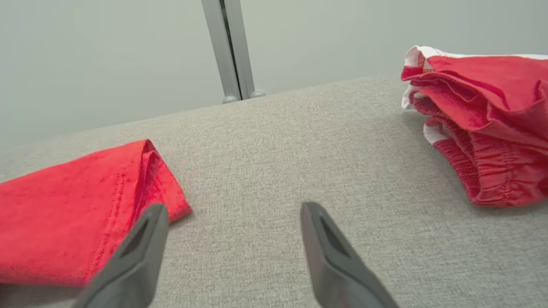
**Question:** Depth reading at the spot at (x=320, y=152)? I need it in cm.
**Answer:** 30.8 cm

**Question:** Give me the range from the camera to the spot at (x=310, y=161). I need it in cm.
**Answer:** 29.8 cm

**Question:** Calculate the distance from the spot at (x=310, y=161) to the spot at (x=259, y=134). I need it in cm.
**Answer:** 7.6 cm

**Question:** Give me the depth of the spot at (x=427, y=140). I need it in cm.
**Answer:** 30.5 cm

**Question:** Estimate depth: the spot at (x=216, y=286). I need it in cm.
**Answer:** 20.1 cm

